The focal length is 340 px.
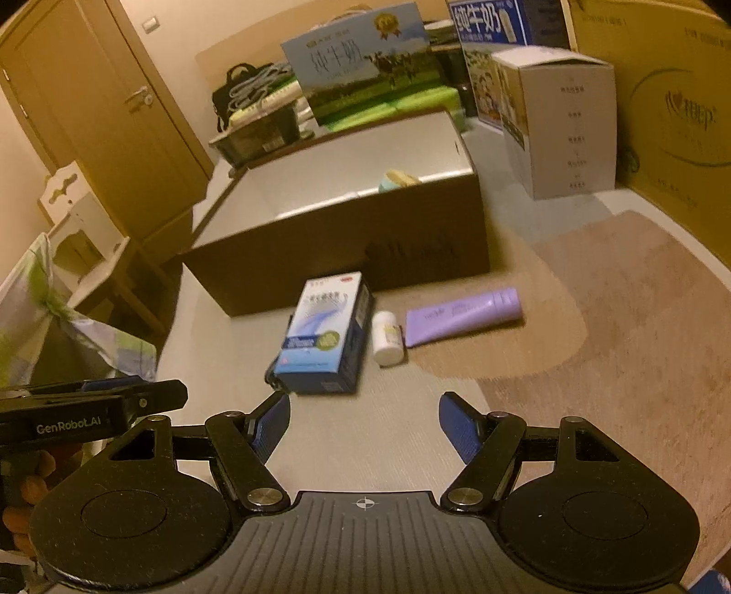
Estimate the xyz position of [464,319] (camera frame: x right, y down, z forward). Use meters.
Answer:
(0.089, 0.002, 0.295)

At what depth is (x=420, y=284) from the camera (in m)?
0.366

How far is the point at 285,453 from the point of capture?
286 mm

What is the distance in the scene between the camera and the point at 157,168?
1557 mm

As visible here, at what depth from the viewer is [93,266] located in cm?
131.3

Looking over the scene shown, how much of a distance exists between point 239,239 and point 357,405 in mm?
206

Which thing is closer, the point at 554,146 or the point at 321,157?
the point at 554,146

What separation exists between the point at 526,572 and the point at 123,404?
180 millimetres

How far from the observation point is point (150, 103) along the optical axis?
1.291m

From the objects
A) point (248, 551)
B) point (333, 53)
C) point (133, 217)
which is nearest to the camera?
point (248, 551)

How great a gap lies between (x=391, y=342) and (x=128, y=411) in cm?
21.5

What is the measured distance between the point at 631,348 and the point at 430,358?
18.8 cm

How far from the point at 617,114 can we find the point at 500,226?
0.247 metres

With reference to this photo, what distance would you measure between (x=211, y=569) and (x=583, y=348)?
0.301 meters

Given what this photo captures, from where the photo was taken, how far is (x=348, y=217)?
12.07 inches

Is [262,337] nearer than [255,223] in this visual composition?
Yes

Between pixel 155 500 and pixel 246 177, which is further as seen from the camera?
pixel 246 177

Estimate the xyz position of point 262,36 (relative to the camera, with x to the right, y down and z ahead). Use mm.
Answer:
(-497, -1358, 1186)

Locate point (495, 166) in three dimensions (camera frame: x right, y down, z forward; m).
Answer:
(0.209, -0.241, 0.481)

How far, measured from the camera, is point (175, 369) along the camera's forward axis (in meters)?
0.419

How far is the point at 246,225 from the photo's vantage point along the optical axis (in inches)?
19.96

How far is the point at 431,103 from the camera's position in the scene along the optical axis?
555 millimetres

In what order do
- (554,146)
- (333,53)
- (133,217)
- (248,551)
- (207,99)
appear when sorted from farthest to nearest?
(133,217), (207,99), (333,53), (554,146), (248,551)
